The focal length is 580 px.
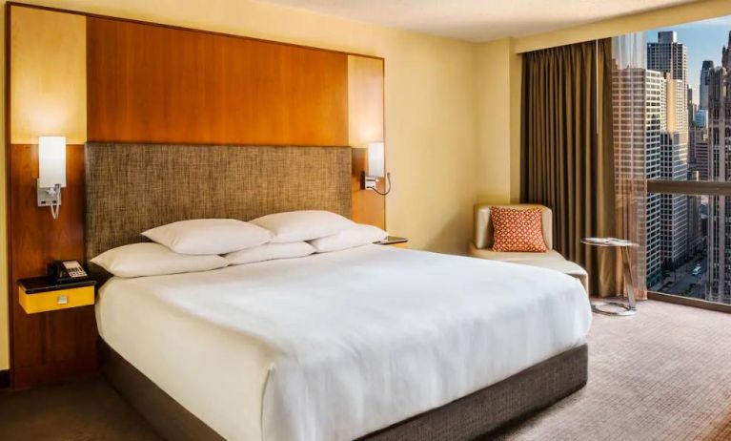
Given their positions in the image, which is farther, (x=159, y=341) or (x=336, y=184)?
(x=336, y=184)

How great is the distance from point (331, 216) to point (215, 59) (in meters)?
1.22

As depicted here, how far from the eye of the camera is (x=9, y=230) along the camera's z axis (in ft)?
9.81

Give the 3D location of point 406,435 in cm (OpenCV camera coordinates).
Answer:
(14, 72, 196)

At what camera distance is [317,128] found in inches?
164

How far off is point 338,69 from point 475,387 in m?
2.74

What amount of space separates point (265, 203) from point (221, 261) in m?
0.80

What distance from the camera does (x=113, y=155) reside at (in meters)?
3.21

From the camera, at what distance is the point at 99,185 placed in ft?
10.4

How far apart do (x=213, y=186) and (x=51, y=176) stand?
92 centimetres

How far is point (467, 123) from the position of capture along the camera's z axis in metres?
5.39

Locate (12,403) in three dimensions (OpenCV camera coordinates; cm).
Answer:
(-171, 89, 283)

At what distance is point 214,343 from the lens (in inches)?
74.9

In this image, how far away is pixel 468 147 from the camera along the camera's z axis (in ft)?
17.8

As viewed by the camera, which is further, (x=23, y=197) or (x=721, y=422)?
(x=23, y=197)

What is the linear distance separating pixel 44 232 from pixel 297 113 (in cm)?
176

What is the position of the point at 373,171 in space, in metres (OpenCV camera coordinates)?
(0.06, -0.37, 4.41)

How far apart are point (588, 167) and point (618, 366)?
2059 millimetres

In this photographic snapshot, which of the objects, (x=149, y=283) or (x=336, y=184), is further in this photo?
(x=336, y=184)

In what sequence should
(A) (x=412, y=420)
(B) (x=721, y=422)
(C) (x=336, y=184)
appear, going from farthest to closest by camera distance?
(C) (x=336, y=184) → (B) (x=721, y=422) → (A) (x=412, y=420)

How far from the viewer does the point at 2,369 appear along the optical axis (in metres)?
3.05

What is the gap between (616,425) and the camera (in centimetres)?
247

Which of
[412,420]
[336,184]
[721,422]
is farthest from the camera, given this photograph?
[336,184]
